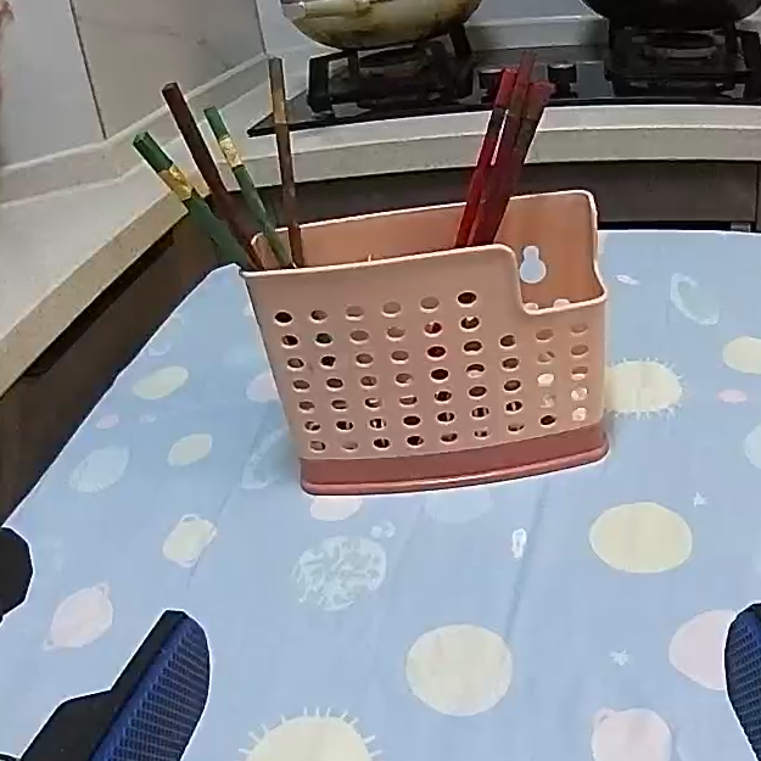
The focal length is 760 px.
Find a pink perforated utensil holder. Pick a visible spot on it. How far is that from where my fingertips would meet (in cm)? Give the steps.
Where the fingertips would meet: at (473, 631), depth: about 12.9 cm
Pink perforated utensil holder: at (425, 365), depth: about 36.7 cm
Ahead = object depth - fingertip depth = 36.7 - 12.9 = 23.8 cm
Right of the fingertips: about -2.1 cm
Down from the fingertips: about -6.4 cm
Total distance = sqrt(ahead^2 + right^2 + down^2) = sqrt(23.8^2 + (-2.1)^2 + (-6.4)^2) = 24.7 cm
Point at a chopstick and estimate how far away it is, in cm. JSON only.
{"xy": [269, 239], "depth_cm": 38.0}
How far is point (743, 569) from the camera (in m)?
0.361
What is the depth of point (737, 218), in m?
0.836
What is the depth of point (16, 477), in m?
0.588
